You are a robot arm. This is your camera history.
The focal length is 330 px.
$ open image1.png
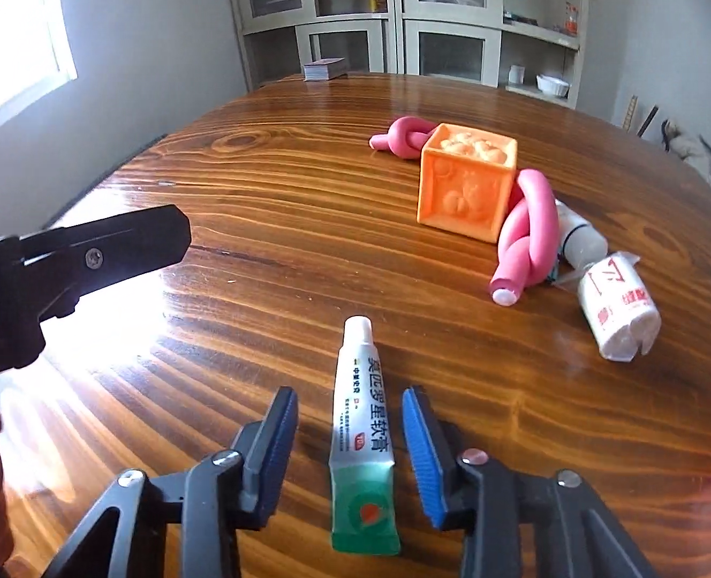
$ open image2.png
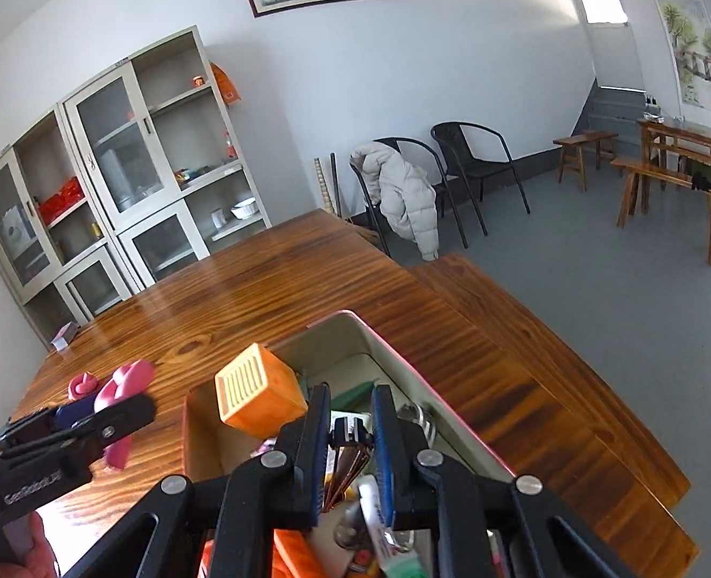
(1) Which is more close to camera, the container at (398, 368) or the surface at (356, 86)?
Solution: The container at (398, 368)
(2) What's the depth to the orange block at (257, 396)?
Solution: 22.1 cm
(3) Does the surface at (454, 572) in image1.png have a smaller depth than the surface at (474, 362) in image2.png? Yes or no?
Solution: Yes
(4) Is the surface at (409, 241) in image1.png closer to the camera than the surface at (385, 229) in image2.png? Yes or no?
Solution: Yes
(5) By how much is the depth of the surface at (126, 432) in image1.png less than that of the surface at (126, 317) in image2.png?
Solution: 52.5 cm
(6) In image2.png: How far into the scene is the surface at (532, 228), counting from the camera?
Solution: 205.0 cm
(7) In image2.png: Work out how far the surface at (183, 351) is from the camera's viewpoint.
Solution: 43.0 cm
